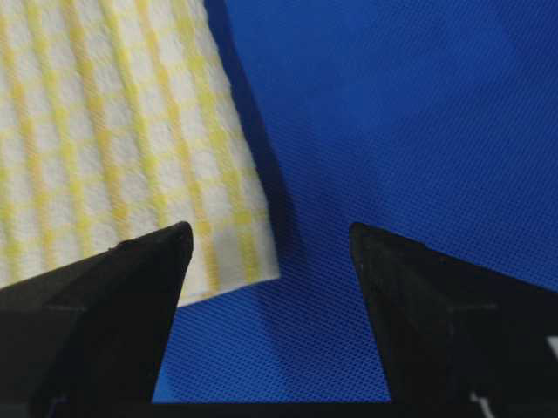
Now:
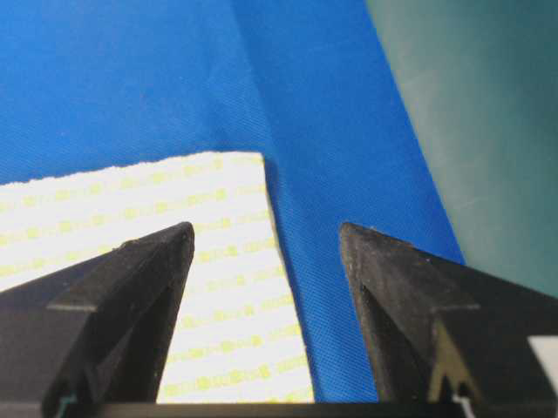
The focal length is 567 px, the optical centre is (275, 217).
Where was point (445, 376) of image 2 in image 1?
on the gripper
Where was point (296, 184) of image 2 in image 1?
out of view
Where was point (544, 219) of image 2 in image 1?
out of view
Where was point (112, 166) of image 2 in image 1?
out of view
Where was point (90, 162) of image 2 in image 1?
out of view
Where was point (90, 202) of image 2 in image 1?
out of view
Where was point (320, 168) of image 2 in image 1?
out of view
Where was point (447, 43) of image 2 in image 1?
out of view
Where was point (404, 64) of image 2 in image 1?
out of view
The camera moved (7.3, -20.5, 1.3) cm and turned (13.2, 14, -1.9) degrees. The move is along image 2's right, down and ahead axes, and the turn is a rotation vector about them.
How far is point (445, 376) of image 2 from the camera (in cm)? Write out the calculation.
Same point in image 1: it moves with the camera, so can't triangulate
Depth by eye ≈ 8.0 cm
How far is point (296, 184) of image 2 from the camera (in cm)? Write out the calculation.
Same point in image 1: out of view, so can't triangulate
Depth by eye ≈ 28.2 cm
